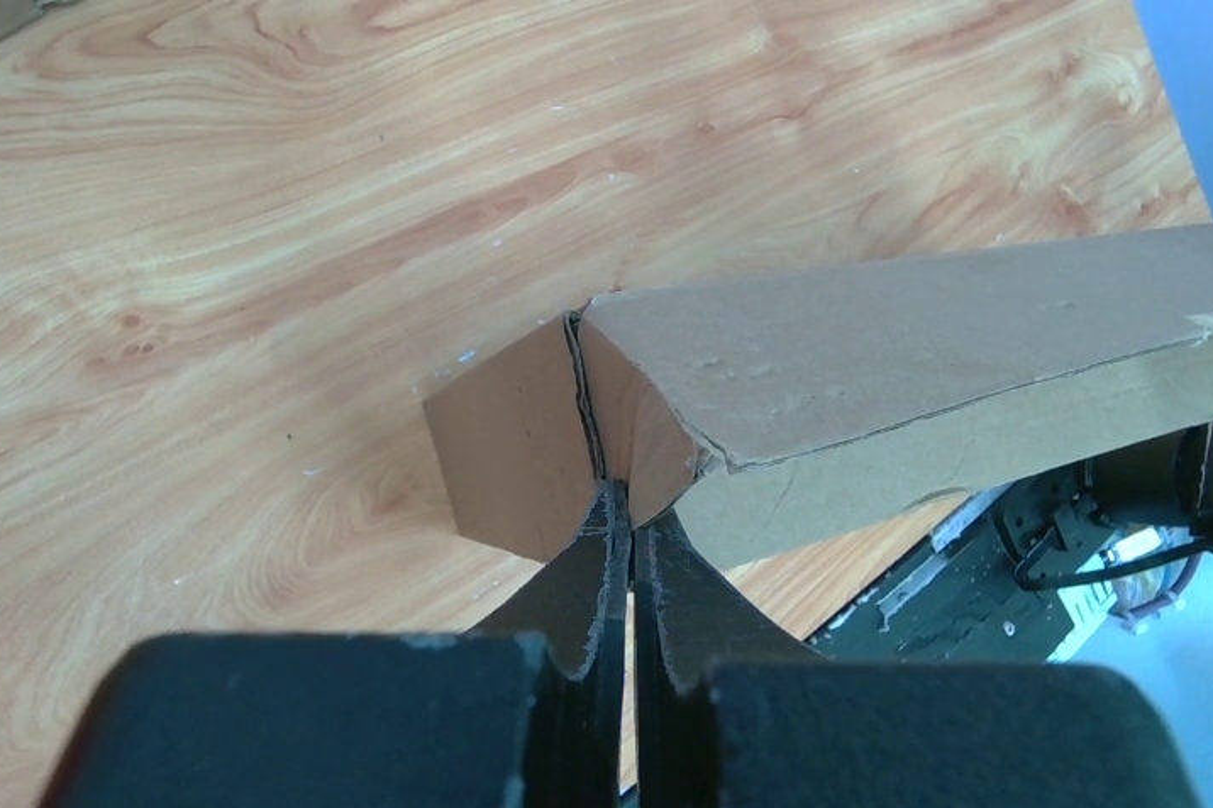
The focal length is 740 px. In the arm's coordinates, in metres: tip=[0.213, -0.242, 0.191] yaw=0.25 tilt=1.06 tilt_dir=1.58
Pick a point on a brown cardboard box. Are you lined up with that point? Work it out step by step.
Brown cardboard box: at (742, 432)
Going straight down, the gripper lands at: (553, 498)
Gap right in the image ≈ 0.007 m
Gap up in the image ≈ 0.012 m
Image right, in the arm's axes = (cos(yaw), sin(yaw)) = (cos(0.25), sin(0.25)) = (0.969, 0.247)
Image up, in the arm's axes = (-sin(yaw), cos(yaw)) = (-0.247, 0.969)
Move = gap right × image right + gap up × image up = 0.007 × (0.969, 0.247) + 0.012 × (-0.247, 0.969) = (0.004, 0.013) m
Target = tip + move = (0.213, -0.242) + (0.004, 0.013) = (0.217, -0.229) m
Distance to move = √(0.004² + 0.013²) = 0.014 m
Lined up (within 0.02 m)? 0.014 < 0.02, so yes
